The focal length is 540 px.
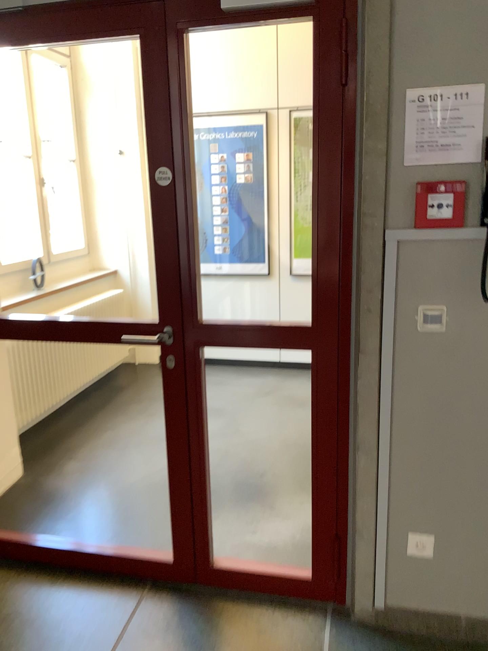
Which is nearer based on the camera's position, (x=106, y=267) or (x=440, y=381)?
(x=440, y=381)

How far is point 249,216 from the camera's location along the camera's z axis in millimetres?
4512

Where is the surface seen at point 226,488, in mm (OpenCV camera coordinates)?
(-89, 900, 2881)

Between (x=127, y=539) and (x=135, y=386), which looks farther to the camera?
(x=135, y=386)

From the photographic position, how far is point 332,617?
206 centimetres

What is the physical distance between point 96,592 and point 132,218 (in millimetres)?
3241

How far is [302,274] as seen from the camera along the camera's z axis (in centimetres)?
455

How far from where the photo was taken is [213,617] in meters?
2.05

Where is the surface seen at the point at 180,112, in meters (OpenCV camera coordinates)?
(-0.20, -0.67, 1.78)

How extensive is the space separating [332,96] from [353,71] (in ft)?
0.30

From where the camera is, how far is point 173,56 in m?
1.73

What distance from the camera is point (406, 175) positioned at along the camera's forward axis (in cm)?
162

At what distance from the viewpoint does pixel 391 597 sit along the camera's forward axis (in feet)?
6.32

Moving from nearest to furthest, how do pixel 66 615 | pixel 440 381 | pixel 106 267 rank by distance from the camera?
pixel 440 381
pixel 66 615
pixel 106 267

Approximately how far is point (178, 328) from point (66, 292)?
8.14ft

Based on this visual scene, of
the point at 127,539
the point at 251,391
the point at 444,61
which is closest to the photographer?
the point at 444,61

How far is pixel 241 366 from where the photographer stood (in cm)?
488

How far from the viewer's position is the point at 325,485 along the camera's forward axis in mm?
1966

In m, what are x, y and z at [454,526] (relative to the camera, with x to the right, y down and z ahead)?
(0.72, 0.70, 1.84)

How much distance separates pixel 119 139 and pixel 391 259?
357 centimetres

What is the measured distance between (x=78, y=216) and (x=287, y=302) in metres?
1.96

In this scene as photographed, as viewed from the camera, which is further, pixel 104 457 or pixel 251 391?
pixel 251 391

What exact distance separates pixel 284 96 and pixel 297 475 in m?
2.86
